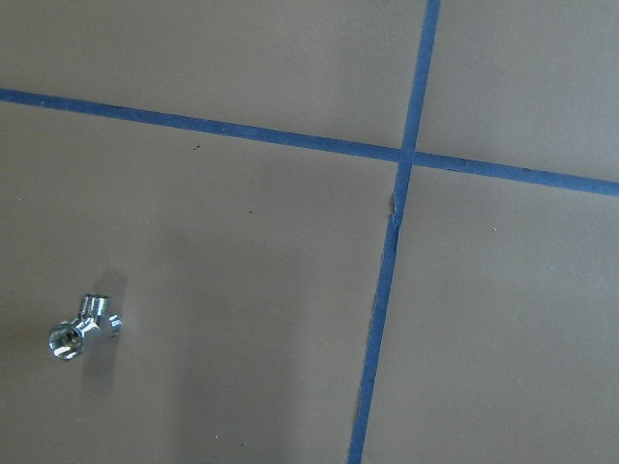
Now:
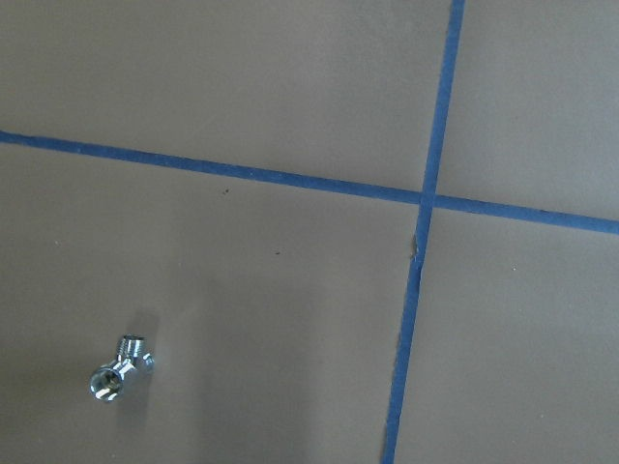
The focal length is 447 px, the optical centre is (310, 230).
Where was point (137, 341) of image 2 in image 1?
[101, 299]
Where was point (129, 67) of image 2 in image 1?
[95, 14]
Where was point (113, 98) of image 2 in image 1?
[79, 47]
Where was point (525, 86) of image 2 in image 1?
[510, 39]
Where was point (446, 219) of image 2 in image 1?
[425, 178]
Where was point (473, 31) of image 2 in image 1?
out of view
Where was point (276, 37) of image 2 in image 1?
out of view
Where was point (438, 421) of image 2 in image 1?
[414, 386]
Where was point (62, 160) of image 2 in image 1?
[25, 113]
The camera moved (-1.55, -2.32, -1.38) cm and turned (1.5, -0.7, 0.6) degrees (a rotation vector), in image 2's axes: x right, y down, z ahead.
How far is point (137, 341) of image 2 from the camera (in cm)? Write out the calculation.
Same point in image 1: (101, 299)
Lens distortion: small
With the camera's turn undone = (101, 299) rotated by (-1.5, 0.7, -0.6) degrees = (107, 313)
Shift in x = 107 - 137 = -30 px
Pixels from centre = 107 - 310 = -203 px
Depth = (focal length * move right - pixels from centre * move ahead) / shift = (447 * (-1.55) - (-203) * (-1.38)) / (-30) = (-692.85 - 280.14) / (-30) = -972.99 / (-30) = 32.4 cm
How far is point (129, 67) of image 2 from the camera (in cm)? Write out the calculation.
Same point in image 1: (95, 14)
Lens distortion: small
With the camera's turn undone = (95, 14) rotated by (-1.5, 0.7, -0.6) degrees = (102, 32)
Shift in y = 32 - 67 = -35 px
Pixels from centre = 32 - 230 = -198 px
Depth = (focal length * move down - pixels from centre * move ahead) / shift = (447 * (-2.32) - (-198) * (-1.38)) / (-35) = (-1037.04 - 273.24) / (-35) = -1310.28 / (-35) = 37.4 cm
